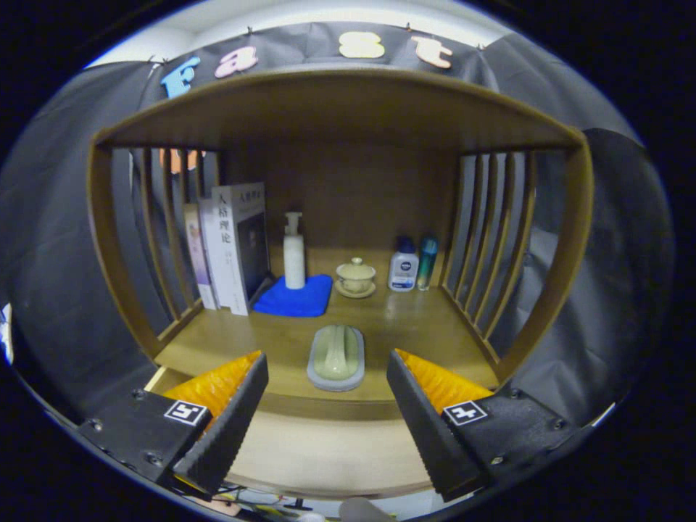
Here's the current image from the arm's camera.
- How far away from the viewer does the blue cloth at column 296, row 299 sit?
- about 45 cm
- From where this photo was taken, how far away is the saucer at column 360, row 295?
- about 48 cm
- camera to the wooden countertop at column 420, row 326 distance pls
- about 39 cm
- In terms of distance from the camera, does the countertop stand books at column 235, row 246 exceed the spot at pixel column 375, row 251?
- nope
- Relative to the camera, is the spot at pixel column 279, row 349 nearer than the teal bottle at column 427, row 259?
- yep
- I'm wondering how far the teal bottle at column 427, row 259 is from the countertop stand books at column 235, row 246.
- about 39 cm
